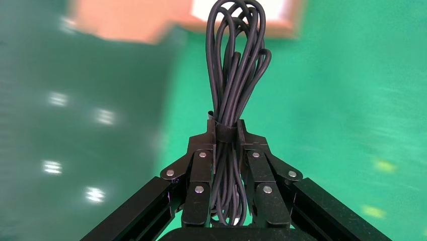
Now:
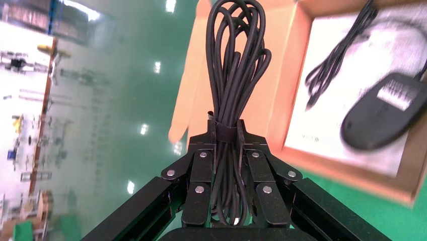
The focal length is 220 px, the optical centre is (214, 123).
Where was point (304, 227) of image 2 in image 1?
on the gripper
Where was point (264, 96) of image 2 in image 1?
out of view
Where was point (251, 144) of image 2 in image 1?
on the gripper
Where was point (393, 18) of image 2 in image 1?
out of view
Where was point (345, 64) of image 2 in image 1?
out of view
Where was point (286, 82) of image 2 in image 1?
out of view
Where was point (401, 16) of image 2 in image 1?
out of view
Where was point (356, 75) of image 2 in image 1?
out of view
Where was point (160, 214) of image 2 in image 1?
on the gripper
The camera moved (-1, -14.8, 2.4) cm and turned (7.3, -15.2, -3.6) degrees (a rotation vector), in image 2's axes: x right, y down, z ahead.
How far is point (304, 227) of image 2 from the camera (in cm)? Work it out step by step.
Same point in image 1: it moves with the camera, so can't triangulate
Depth by eye ~ 9.9 cm
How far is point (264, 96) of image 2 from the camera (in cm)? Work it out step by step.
Same point in image 1: out of view, so can't triangulate
Depth by eye ~ 33.1 cm
